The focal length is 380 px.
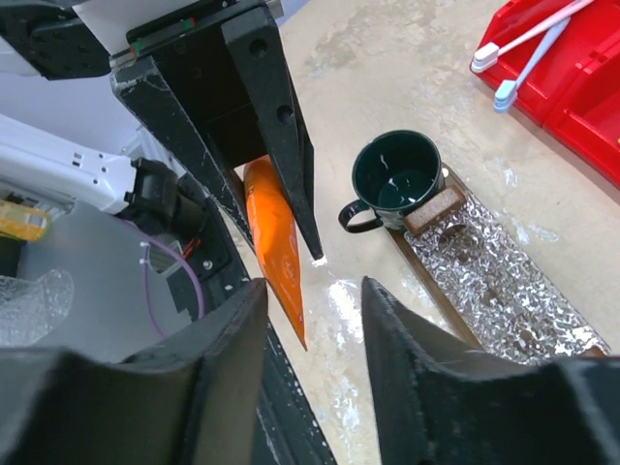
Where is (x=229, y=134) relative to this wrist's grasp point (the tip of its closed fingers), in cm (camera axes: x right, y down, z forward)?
(-4.8, -7.5, 6.1)

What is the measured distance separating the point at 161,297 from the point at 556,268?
1.764 ft

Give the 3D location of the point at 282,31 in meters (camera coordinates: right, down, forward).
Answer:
(-0.063, -0.372, 0.680)

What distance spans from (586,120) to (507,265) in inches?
8.80

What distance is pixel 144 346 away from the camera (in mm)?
581

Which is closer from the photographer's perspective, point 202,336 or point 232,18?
point 202,336

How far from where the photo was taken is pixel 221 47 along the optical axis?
16.5 cm

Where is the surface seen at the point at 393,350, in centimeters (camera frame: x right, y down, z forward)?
(1.6, 2.4, 8.1)

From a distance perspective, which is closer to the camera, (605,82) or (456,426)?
(456,426)

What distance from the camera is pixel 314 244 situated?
0.682 feet

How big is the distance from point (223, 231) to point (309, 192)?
1.279ft

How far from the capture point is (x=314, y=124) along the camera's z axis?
0.583 m

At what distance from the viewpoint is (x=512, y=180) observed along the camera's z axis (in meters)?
0.434

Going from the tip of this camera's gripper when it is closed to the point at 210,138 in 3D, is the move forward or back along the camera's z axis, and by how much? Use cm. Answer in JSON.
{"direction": "forward", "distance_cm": 4.3}

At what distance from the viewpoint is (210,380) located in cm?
6.5

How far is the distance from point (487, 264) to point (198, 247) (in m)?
0.427

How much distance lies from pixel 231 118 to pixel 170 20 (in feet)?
0.178

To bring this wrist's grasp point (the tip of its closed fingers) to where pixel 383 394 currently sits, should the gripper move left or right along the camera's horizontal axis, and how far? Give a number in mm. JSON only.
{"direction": "right", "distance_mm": 17}

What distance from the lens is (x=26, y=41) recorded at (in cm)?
22.2

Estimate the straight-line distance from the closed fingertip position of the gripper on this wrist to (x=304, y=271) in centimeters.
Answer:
36.5

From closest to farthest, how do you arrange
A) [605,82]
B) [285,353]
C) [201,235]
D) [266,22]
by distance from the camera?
[266,22] < [605,82] < [285,353] < [201,235]

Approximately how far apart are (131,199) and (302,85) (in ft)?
1.063

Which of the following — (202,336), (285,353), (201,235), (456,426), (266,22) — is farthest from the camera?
(201,235)

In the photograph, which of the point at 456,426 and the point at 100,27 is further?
the point at 100,27

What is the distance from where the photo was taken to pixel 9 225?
2.400 ft

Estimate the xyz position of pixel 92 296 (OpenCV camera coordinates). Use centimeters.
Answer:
(-39.7, 10.3, 66.6)

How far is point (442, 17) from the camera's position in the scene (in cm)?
54.4
